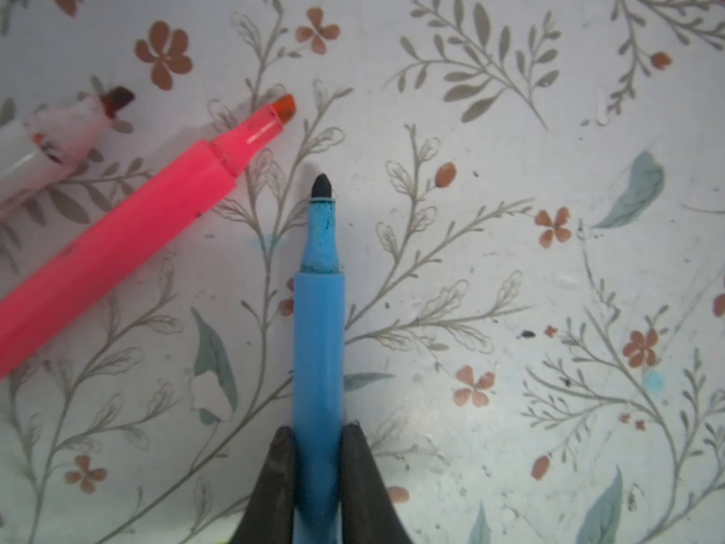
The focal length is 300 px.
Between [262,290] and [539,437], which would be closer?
[262,290]

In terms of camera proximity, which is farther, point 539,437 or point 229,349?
point 539,437

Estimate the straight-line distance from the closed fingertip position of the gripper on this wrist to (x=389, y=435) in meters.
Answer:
0.024

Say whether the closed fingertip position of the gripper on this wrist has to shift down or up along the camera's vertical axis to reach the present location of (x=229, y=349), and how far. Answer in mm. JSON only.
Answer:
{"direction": "up", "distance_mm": 27}

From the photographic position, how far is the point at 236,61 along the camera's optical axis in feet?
0.280

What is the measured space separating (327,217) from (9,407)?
0.369 ft

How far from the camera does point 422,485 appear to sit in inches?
4.20

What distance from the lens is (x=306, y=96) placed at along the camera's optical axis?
90mm

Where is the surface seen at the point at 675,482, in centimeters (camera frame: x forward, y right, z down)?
(12.2, 10.6, 6.7)

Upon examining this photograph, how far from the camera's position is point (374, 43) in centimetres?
9.2

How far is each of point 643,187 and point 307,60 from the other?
0.370 feet

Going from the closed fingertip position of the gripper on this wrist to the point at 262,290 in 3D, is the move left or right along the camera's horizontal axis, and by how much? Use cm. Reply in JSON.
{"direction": "left", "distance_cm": 1.8}

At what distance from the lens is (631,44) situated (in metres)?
0.106

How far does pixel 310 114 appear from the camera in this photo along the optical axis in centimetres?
9.0

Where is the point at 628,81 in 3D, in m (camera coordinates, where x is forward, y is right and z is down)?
(0.107, 0.081, -0.055)

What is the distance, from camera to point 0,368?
70 mm

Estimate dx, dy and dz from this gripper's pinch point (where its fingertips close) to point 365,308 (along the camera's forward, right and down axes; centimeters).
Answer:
(0.5, 1.4, -3.9)

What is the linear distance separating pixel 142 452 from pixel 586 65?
17.9 cm

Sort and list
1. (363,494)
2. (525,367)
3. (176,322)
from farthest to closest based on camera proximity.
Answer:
(525,367) → (176,322) → (363,494)

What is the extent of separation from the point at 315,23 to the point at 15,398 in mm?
141

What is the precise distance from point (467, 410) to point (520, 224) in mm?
59

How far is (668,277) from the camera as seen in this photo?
115 mm

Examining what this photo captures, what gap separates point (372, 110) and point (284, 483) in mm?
97

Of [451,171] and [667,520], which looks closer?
[451,171]

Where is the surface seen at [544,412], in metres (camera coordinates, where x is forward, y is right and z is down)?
(0.112, 0.060, 0.044)

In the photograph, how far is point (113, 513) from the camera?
8.9 cm

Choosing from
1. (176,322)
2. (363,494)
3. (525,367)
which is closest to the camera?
(363,494)
